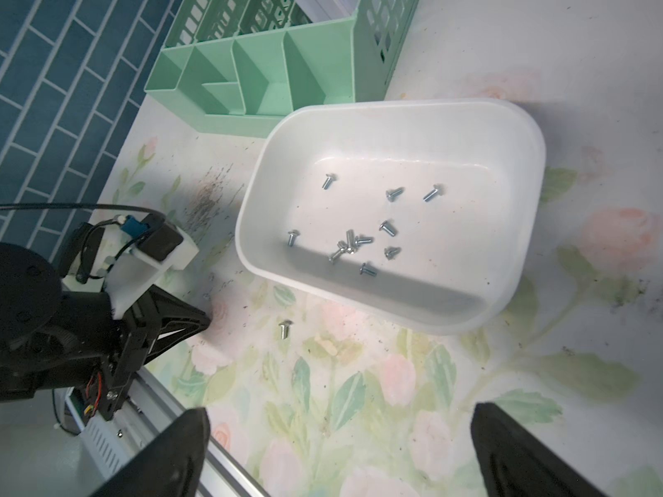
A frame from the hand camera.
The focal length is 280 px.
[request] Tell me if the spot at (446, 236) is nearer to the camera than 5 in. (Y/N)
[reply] N
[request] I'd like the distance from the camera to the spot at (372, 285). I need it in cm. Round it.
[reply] 27 cm
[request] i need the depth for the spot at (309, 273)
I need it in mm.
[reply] 307 mm
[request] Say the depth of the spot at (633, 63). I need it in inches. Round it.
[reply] 9 in
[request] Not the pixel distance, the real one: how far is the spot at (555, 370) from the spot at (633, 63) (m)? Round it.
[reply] 0.24 m
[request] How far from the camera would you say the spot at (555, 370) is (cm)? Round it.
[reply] 20 cm
